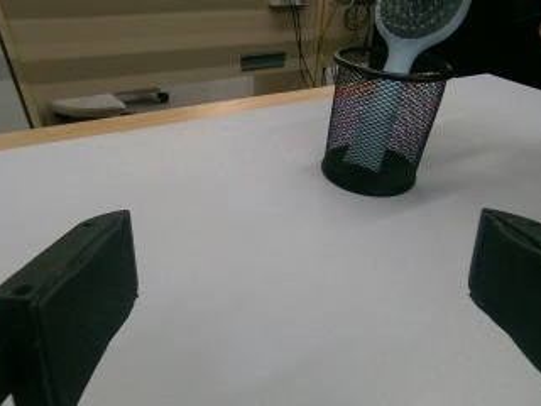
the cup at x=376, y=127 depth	276mm
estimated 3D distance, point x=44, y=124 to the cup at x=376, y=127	1405mm
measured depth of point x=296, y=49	1578mm
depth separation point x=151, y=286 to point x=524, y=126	229mm
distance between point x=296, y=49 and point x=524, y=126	1284mm
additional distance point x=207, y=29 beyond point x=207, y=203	1080mm
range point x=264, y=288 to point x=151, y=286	66mm
